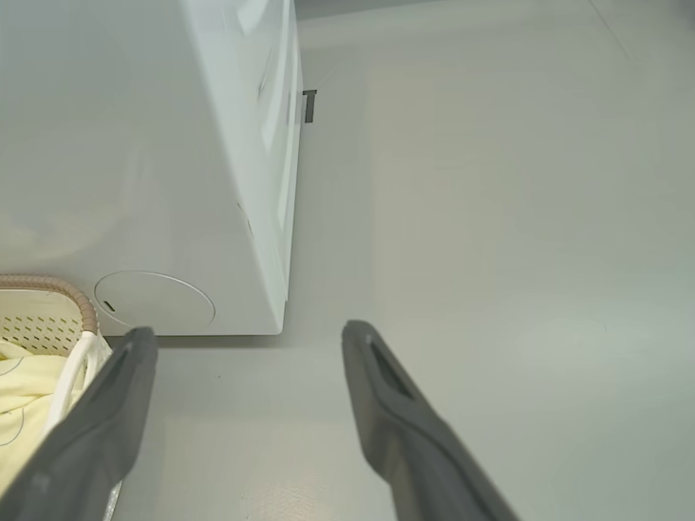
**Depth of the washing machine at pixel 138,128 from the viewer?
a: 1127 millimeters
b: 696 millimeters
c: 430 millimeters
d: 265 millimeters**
d

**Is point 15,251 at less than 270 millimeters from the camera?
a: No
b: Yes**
a

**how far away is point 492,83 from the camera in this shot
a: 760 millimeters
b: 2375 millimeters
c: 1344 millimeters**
a

